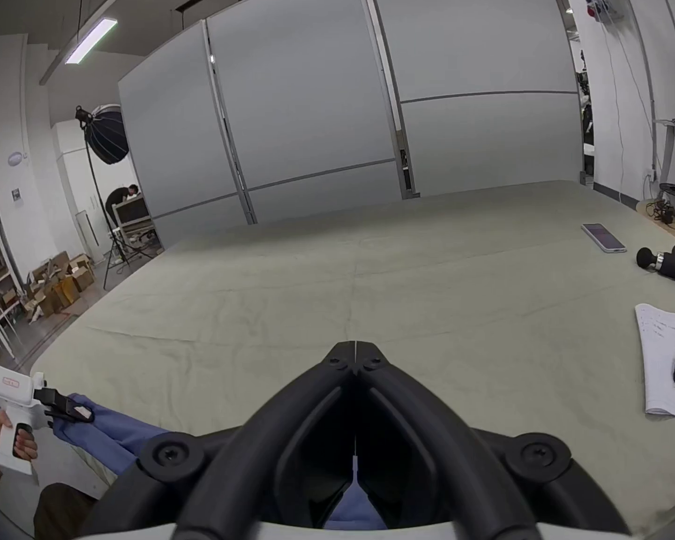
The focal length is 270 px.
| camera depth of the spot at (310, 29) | 1.058 metres |
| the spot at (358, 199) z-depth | 1.531 metres |
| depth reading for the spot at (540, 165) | 1.202 metres |
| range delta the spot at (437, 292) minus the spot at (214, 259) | -0.450 metres |
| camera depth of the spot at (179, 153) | 1.535 metres |
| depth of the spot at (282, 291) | 0.640 metres |
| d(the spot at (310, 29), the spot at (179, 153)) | 1.186 metres |
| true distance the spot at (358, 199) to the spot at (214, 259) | 0.914 metres |
